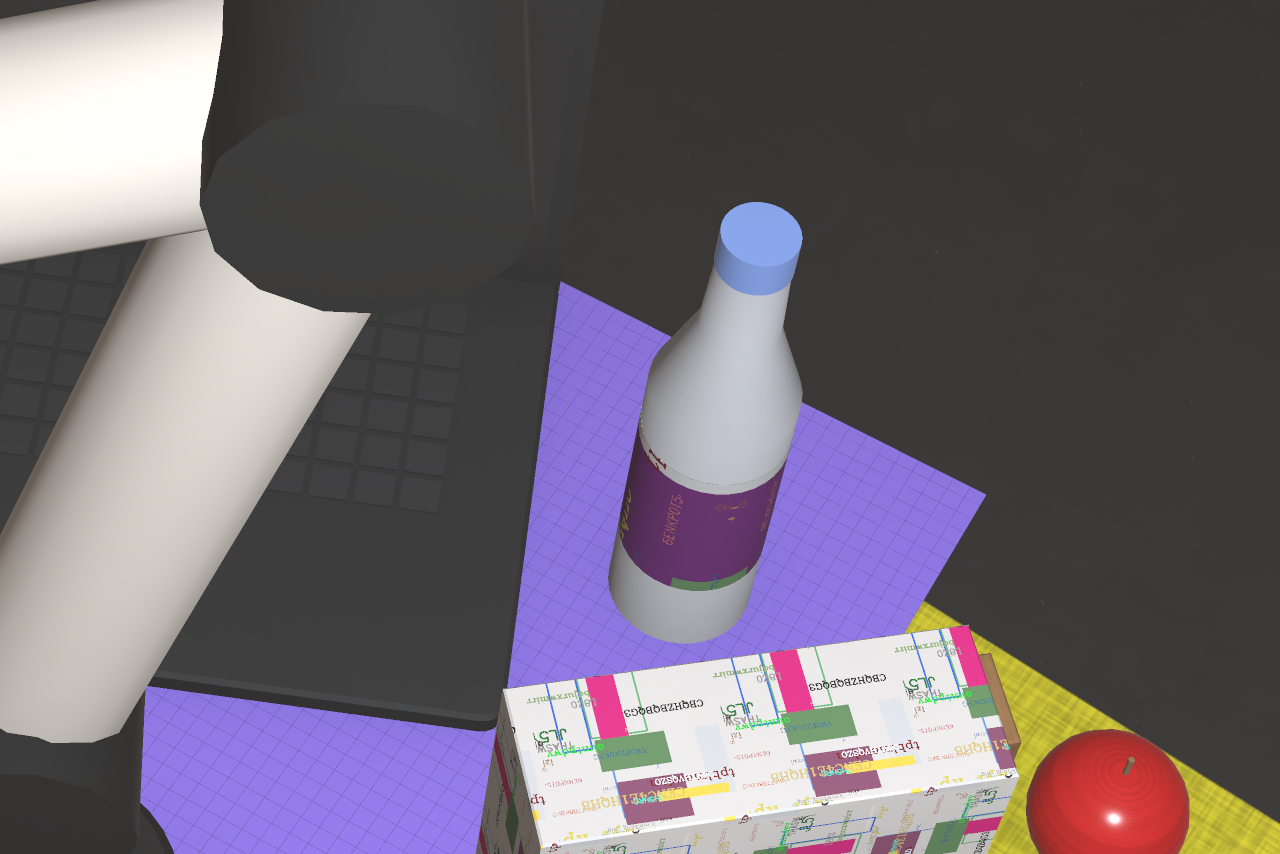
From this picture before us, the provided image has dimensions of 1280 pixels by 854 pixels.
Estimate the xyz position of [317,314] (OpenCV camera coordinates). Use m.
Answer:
(-0.088, -0.031, 0.886)

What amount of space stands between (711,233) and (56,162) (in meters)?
1.481

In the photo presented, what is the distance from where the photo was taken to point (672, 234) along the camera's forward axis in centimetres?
230.5

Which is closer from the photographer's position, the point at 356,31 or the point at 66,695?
the point at 356,31

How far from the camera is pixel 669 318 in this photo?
2261mm

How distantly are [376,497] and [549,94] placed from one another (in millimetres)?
182

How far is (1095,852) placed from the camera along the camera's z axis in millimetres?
1263

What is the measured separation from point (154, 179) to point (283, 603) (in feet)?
1.631

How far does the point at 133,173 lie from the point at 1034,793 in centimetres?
56.5

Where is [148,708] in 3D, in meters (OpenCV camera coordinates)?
(-0.196, 0.112, 1.299)

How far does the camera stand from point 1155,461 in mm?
2238

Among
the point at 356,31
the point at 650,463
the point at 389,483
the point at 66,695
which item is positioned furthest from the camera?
the point at 389,483

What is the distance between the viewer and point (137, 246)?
4.657 ft

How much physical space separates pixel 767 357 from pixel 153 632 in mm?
297

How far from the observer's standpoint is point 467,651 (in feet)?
4.325

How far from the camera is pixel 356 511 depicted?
1.352m

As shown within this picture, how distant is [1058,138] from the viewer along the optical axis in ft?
7.885

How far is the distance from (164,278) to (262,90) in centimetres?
10.8

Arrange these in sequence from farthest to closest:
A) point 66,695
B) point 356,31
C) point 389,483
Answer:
point 389,483, point 66,695, point 356,31

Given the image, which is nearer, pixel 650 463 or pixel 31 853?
pixel 31 853

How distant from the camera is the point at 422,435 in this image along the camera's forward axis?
1.377 metres

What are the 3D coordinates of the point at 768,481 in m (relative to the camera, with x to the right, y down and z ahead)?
(0.050, 0.021, 1.268)
